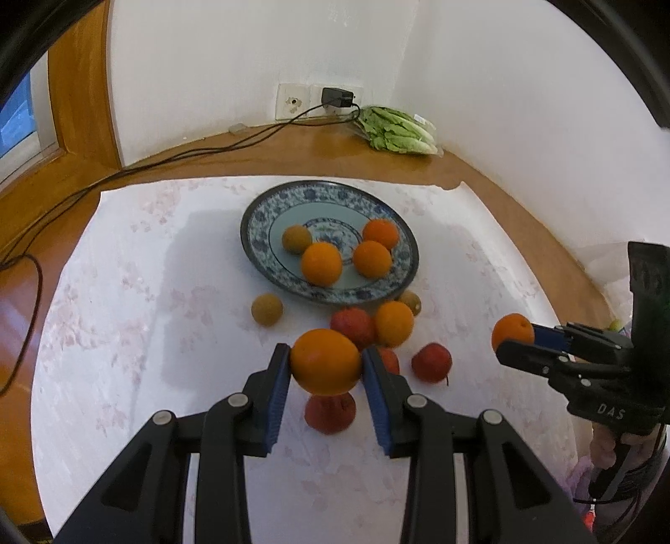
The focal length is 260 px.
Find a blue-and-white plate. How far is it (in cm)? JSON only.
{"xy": [260, 209], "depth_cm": 24.8}
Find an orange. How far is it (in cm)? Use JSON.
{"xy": [325, 362], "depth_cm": 10.4}
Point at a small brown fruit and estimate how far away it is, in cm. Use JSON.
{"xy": [296, 239], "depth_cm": 21.9}
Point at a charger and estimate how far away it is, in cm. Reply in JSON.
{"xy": [337, 97], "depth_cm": 44.6}
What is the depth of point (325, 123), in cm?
51.0
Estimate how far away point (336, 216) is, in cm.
27.7
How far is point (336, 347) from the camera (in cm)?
10.9
